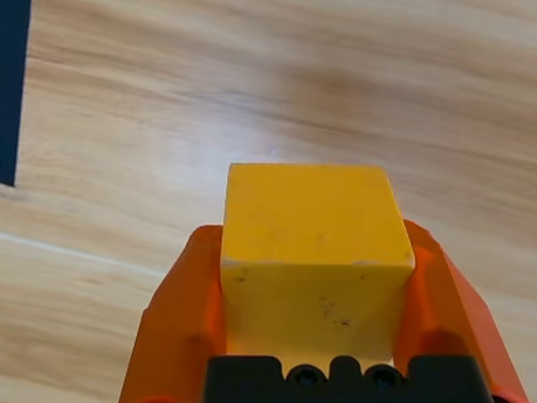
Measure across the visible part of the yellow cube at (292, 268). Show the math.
Real size: about 4.0 cm
Edge pixels: (221, 268), (414, 268)
Apparent size = 414 - 221 = 193 px
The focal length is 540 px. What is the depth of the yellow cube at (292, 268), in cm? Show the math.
Distance = focal length * real size / apparent size = 540 * 4.0 / 193 = 11.2 cm
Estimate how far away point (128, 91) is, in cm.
25.9
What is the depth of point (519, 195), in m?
0.267
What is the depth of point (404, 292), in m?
0.116
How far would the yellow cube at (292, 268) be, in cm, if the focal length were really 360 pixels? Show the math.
Distance = focal length * real size / apparent size = 360 * 4.0 / 193 = 7.5 cm
